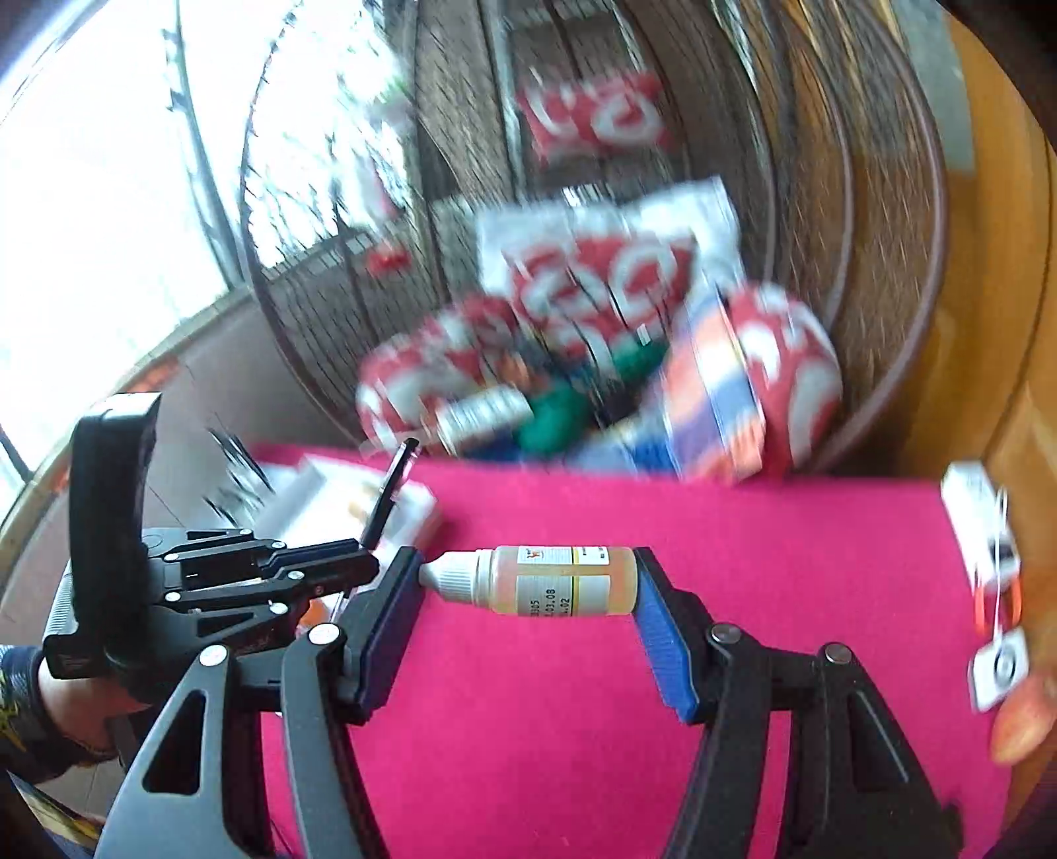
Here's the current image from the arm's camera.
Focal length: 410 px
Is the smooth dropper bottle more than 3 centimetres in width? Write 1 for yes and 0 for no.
0

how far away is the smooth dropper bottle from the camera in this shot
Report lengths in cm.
10.2 centimetres

